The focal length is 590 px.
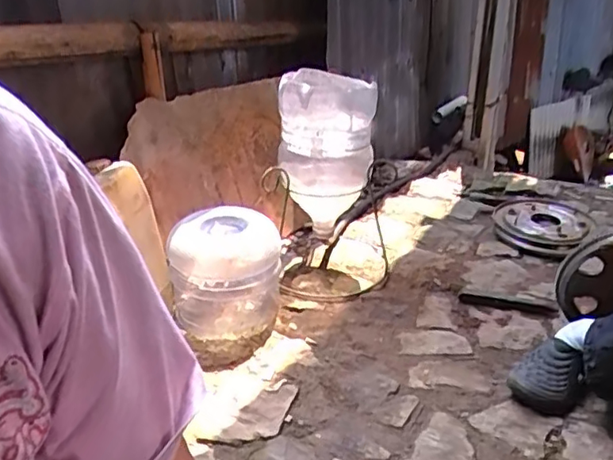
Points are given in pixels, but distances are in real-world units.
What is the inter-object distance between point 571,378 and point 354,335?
1.556ft

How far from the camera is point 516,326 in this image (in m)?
1.405

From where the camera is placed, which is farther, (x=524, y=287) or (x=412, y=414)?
(x=524, y=287)

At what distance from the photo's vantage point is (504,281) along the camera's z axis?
5.213ft

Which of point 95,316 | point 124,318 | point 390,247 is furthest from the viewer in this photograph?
point 390,247

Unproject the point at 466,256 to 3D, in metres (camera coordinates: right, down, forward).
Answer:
(0.470, 0.078, 1.732)

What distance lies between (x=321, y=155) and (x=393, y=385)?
1.754ft

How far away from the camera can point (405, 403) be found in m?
1.194

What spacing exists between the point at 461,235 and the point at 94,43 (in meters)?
1.145

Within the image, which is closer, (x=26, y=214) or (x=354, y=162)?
(x=26, y=214)

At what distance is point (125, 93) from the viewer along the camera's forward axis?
4.532ft

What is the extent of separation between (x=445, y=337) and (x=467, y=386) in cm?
16.4

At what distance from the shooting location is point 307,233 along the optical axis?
5.693 ft

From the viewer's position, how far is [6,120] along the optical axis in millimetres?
250

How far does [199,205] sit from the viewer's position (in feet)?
5.027

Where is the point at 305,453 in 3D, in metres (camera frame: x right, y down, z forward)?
(-0.001, 0.407, 1.076)

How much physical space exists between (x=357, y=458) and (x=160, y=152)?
0.822 m

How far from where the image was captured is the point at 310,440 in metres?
1.117

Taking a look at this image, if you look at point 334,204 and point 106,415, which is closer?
point 106,415

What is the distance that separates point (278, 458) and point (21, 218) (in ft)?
3.001

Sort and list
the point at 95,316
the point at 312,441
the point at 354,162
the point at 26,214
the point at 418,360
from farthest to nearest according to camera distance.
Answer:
the point at 354,162
the point at 418,360
the point at 312,441
the point at 95,316
the point at 26,214

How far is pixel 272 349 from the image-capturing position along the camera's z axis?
1.307 meters

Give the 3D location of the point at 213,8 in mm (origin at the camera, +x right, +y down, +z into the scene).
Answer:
(-246, -588, 1567)
